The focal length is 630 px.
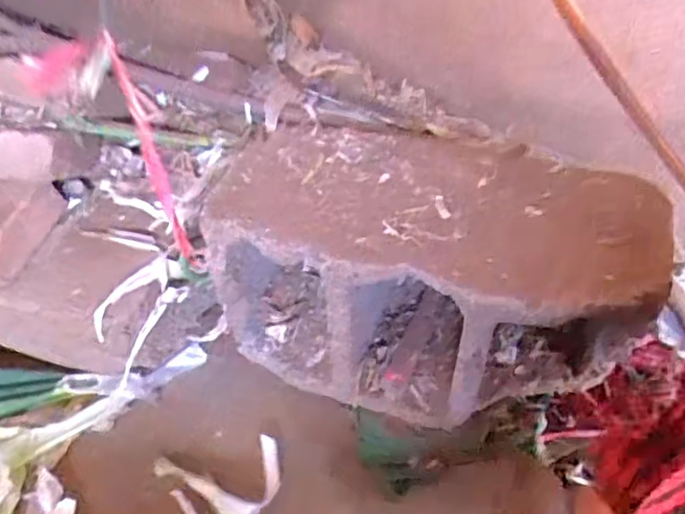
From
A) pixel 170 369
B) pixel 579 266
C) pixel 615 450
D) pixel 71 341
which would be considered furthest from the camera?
pixel 170 369

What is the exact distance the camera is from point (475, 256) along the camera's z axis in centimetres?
50.3

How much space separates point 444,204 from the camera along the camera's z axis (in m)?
0.539

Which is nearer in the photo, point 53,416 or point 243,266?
point 243,266

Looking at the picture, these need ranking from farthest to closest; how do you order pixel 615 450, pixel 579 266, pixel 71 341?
1. pixel 71 341
2. pixel 579 266
3. pixel 615 450

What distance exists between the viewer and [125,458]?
67.2cm

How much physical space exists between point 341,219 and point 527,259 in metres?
0.153

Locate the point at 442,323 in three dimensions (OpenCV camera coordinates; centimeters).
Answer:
(10.7, 7.1, 68.3)

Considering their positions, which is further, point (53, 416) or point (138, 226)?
point (53, 416)

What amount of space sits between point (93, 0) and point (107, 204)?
0.233m

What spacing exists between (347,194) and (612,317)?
9.06 inches

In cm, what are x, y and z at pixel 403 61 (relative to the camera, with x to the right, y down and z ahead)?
(7.1, -23.0, 74.5)

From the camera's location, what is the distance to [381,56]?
748 mm

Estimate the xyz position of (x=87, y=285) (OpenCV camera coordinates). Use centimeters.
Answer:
(-25.2, 2.8, 61.1)

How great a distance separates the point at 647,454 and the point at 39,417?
61.3 cm

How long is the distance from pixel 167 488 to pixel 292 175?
34.6 cm

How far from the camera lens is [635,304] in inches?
18.55

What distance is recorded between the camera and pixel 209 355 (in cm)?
73.7

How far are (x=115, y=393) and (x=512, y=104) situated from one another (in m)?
0.566

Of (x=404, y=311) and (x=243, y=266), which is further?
(x=404, y=311)

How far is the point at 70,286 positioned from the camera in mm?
616

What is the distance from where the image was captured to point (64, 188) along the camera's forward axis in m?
0.663

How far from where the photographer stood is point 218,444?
2.204 ft
